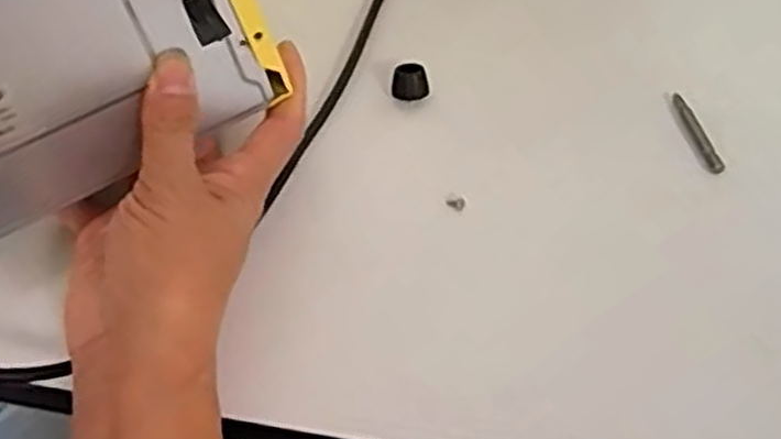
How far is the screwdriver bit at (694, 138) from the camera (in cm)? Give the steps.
Endpoints: (671, 93), (719, 174)
Actual span ≈ 4.4 cm
Apparent span = sqrt((719 - 671)^2 + (174 - 93)^2) = 94 px
Focal length ≈ 830 px
Depth = focal length * actual span / apparent span = 830 * 4.4 / 94 = 38.9 cm
